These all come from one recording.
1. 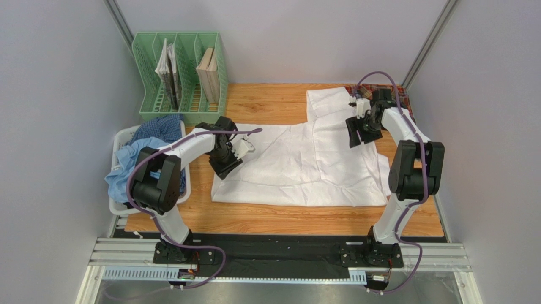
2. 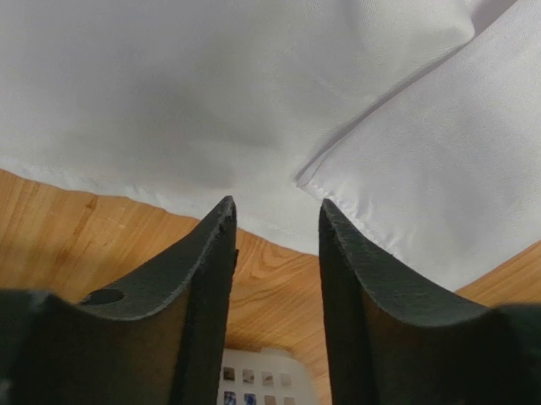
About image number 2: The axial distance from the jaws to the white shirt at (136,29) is 3 centimeters.
